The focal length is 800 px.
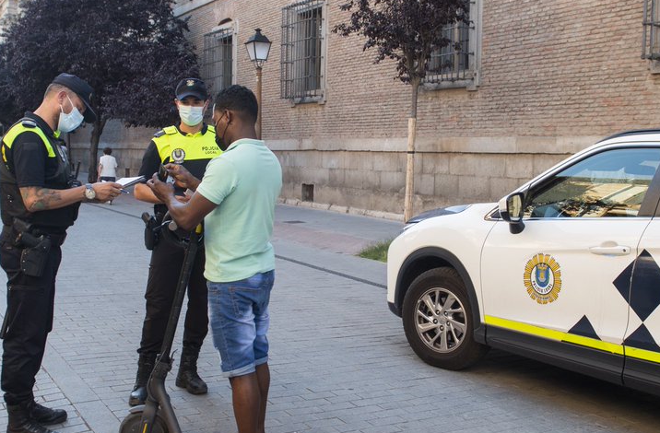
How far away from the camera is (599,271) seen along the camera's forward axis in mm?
4424

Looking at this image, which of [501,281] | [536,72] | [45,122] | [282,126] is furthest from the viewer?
[282,126]

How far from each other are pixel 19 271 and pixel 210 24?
21.2 metres

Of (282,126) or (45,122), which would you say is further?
(282,126)

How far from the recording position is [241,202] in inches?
140

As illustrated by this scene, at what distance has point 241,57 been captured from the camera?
22.4 m

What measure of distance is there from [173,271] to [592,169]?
101 inches

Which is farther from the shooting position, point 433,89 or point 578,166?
point 433,89

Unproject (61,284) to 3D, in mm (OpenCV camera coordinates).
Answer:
(-2889, 722, 8899)

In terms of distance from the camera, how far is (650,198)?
172 inches

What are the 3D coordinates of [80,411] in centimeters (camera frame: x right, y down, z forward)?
(-142, 111, 476)

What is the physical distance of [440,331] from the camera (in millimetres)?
5717

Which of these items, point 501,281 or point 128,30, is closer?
point 501,281

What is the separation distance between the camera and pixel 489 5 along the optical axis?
13209 millimetres

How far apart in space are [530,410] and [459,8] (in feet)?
26.5

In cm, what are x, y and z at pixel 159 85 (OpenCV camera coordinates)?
(-462, -357, 2190)

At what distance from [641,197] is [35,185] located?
3.24 m

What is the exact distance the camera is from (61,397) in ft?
16.4

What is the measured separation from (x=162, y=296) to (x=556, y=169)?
2526 millimetres

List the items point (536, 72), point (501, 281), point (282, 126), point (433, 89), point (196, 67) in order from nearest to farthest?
1. point (501, 281)
2. point (536, 72)
3. point (433, 89)
4. point (282, 126)
5. point (196, 67)

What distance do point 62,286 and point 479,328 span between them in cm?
518

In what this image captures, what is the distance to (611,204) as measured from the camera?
4.59m

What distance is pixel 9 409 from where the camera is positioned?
13.9 ft
